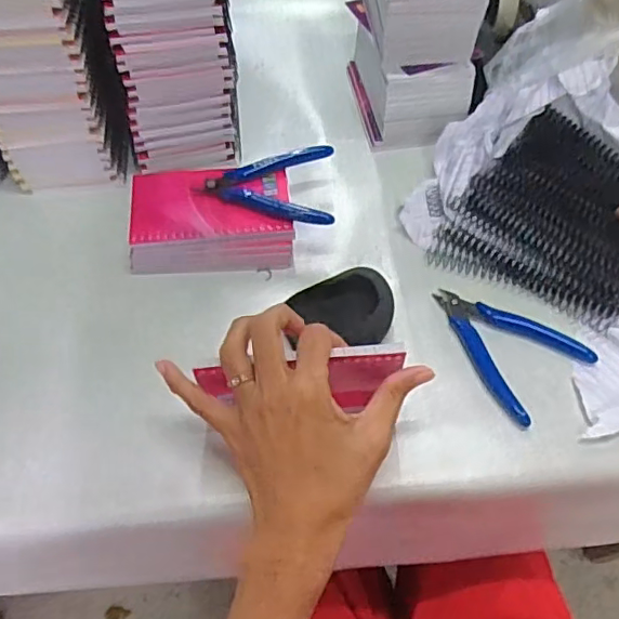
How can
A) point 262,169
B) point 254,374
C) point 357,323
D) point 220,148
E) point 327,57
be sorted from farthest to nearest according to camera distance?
point 327,57, point 220,148, point 262,169, point 357,323, point 254,374

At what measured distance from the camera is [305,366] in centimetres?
35.5

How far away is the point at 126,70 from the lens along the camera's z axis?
1.572ft

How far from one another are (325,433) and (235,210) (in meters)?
0.225

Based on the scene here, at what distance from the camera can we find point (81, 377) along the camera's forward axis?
0.450m

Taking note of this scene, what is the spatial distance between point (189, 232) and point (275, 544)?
25.5 cm

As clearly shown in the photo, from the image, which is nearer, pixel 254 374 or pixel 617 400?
pixel 254 374

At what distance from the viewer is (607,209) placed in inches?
20.34

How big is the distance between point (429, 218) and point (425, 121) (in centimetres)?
10.4

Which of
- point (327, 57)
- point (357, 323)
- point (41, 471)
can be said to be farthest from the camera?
point (327, 57)

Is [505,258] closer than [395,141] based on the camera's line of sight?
Yes

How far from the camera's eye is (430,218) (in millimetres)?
525

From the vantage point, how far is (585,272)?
0.491m

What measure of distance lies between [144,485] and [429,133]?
15.59 inches

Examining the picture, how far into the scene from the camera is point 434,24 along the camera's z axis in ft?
1.635

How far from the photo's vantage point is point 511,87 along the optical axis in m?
0.513

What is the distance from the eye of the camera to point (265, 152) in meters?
0.588

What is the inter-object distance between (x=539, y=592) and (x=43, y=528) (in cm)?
42.7

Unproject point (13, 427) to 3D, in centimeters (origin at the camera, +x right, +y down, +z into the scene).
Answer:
(-20.5, 8.2, 42.7)

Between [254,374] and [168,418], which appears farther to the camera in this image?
[168,418]

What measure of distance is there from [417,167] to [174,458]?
0.332m

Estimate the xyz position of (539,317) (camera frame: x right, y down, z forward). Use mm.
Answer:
(179, 6, 478)

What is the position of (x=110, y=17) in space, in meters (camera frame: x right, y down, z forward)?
(-0.145, -0.212, 0.449)
